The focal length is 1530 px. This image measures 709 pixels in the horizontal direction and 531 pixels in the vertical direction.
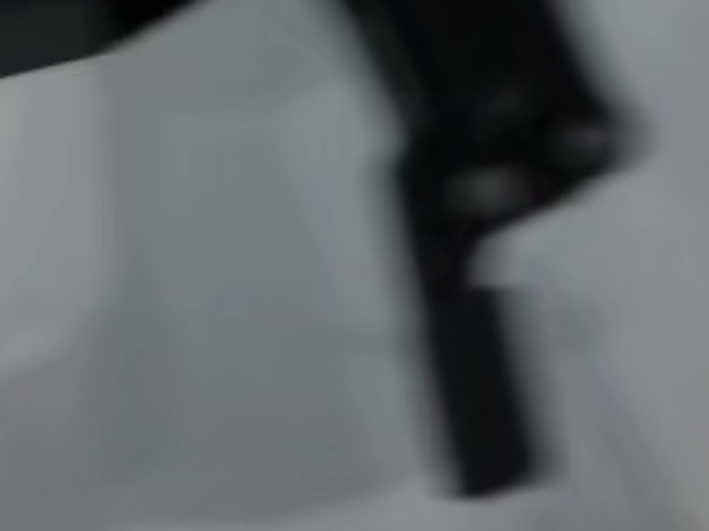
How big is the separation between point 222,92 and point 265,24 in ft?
0.05

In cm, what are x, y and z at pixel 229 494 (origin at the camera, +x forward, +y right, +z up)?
(24.3, -2.0, -3.6)

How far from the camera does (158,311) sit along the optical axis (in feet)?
0.85

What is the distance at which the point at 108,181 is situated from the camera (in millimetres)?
270

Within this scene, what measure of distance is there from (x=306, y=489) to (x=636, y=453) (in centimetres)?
5.4

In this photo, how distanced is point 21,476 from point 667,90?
0.431ft

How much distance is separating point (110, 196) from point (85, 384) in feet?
0.12

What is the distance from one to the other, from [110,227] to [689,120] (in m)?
0.10

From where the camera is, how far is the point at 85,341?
25.6 cm

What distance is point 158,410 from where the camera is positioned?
0.25m

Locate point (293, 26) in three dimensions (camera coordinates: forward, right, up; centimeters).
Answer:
(28.6, -1.1, 4.3)

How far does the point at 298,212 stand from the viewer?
26.8cm

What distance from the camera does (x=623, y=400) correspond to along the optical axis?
0.25 meters

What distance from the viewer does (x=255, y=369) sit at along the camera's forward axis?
25.4 centimetres

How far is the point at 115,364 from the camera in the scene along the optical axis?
0.25m

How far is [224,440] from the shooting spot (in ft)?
0.81

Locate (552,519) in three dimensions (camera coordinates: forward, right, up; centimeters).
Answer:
(24.1, 3.2, -4.0)

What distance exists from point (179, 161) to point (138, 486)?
60 millimetres
